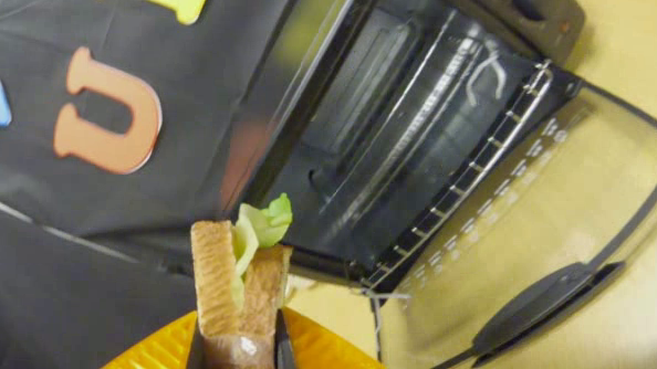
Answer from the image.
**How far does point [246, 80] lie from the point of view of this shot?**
719 mm

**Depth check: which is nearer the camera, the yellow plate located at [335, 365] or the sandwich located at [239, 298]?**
the yellow plate

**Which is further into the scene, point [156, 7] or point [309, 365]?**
point [156, 7]

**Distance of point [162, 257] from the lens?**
947 mm

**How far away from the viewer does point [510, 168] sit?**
300 mm

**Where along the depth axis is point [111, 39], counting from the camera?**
627 mm

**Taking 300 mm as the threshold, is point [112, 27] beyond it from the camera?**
yes

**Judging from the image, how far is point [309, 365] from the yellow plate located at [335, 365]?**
8 mm

